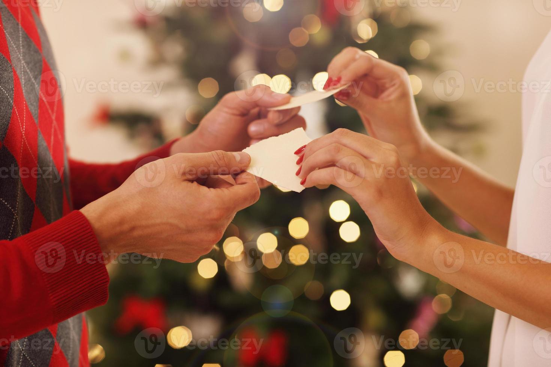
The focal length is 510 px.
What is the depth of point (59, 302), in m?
0.483
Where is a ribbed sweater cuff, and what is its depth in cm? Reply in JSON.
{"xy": [70, 265], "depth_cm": 48.7}
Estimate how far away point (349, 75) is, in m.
0.716
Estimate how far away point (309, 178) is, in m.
0.572
